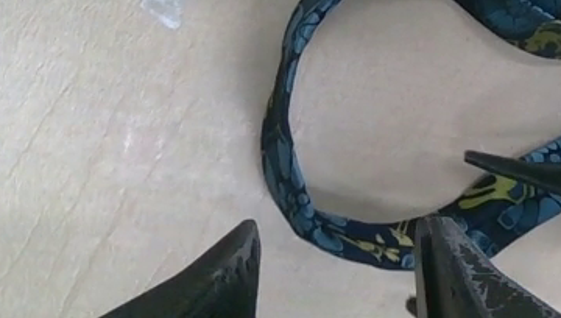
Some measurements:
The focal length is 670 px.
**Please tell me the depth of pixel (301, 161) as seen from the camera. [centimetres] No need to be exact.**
I'd say 27 centimetres.

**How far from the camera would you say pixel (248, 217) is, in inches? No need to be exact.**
Around 11 inches.

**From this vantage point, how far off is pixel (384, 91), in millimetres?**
Maybe 273 millimetres.

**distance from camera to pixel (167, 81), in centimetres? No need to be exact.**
I'd estimate 25 centimetres.

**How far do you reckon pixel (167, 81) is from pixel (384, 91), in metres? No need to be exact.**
Best guess: 0.09 metres.

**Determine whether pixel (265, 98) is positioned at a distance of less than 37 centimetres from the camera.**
yes

